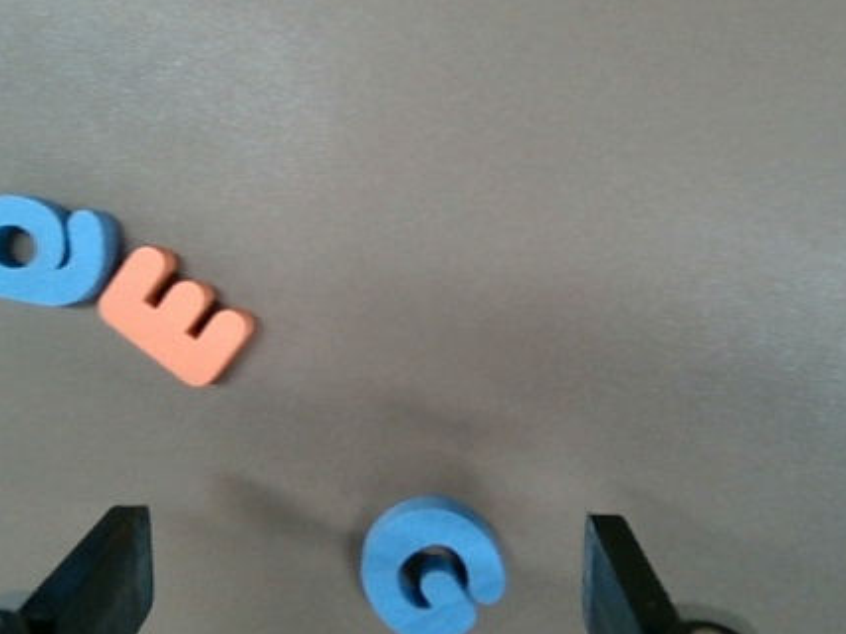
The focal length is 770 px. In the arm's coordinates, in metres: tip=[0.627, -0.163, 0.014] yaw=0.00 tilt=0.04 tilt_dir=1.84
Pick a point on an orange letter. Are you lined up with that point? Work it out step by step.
Orange letter: at (161, 321)
Where the gripper would land: (371, 530)
Gap right in the picture ≈ -0.046 m
Gap up in the picture ≈ 0.049 m
Picture right, in the arm's axes = (cos(yaw), sin(yaw)) = (cos(0.00), sin(0.00)) = (1.000, 0.000)
Picture up, in the arm's axes = (-sin(yaw), cos(yaw)) = (0.000, 1.000)
Move = gap right × picture right + gap up × picture up = -0.046 × (1.000, 0.000) + 0.049 × (0.000, 1.000) = (-0.046, 0.049) m
Goal = tip + move = (0.627, -0.163) + (-0.046, 0.049) = (0.581, -0.114) m
Length of the move = √((-0.046)² + 0.049²) = 0.067 m
Lined up (within 0.02 m)? 0.067 ≥ 0.02, so no
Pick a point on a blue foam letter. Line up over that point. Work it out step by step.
Blue foam letter: at (68, 268)
Where the gripper would land: (371, 530)
Gap right in the picture ≈ -0.067 m
Gap up in the picture ≈ 0.062 m
Picture right, in the arm's axes = (cos(yaw), sin(yaw)) = (cos(0.00), sin(0.00)) = (1.000, 0.000)
Picture up, in the arm's axes = (-sin(yaw), cos(yaw)) = (0.000, 1.000)
Move = gap right × picture right + gap up × picture up = -0.067 × (1.000, 0.000) + 0.062 × (0.000, 1.000) = (-0.067, 0.062) m
Goal = tip + move = (0.627, -0.163) + (-0.067, 0.062) = (0.560, -0.101) m
Length of the move = √((-0.067)² + 0.062²) = 0.091 m
Already lined up (within 0.02 m)? 0.091 ≥ 0.02, so no
